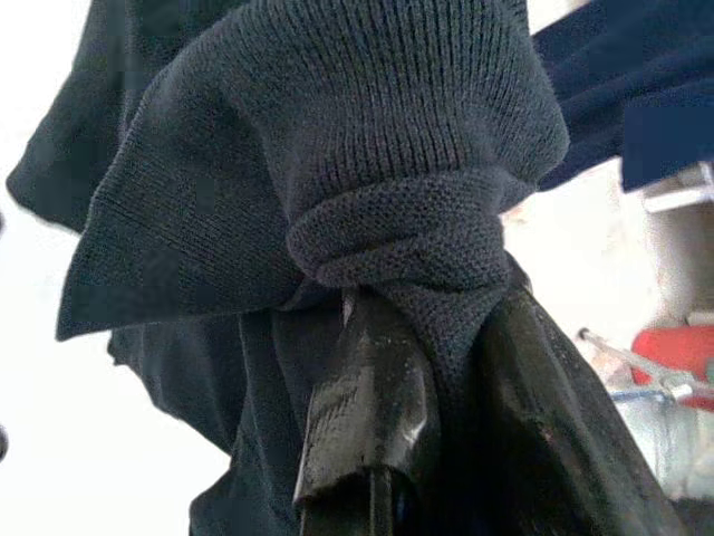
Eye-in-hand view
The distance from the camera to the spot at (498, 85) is 0.074 m.
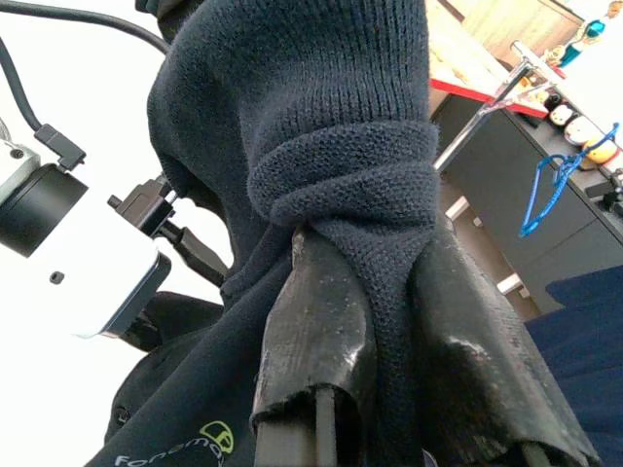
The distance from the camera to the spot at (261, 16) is 0.077 m.
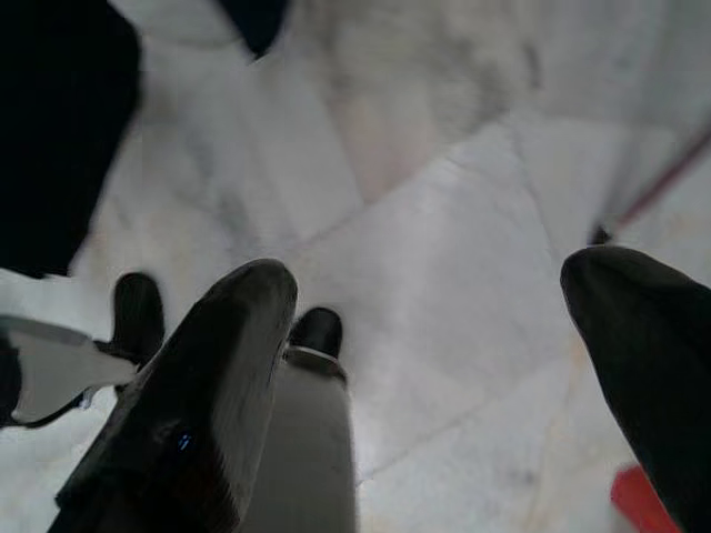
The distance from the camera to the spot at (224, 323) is 0.068 m.
